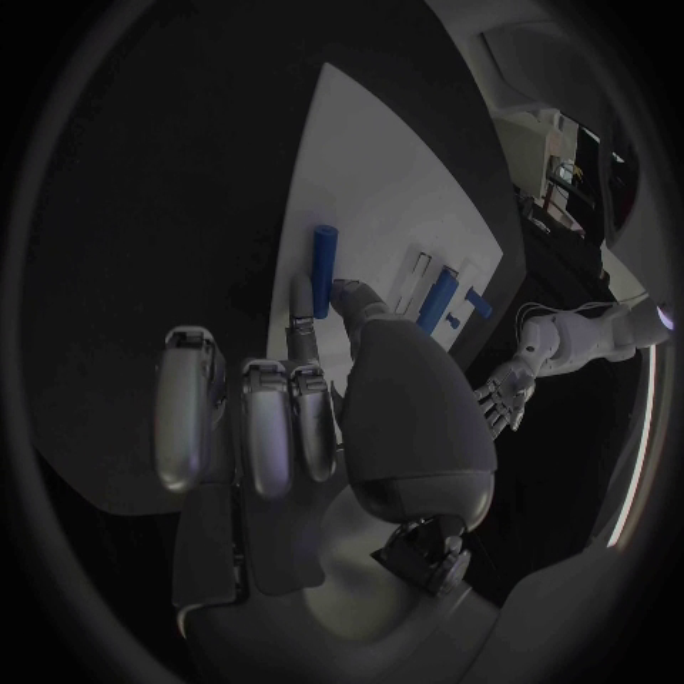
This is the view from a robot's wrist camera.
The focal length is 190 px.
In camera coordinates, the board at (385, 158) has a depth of 0.10 meters.
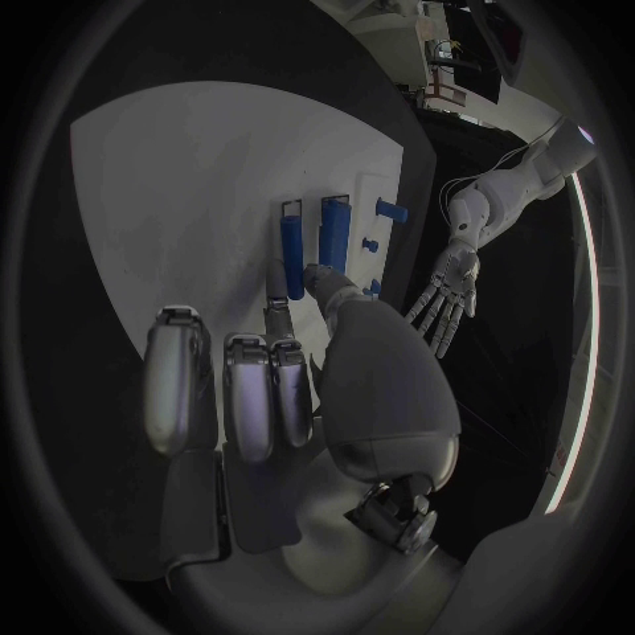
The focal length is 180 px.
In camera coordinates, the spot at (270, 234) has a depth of 0.13 meters.
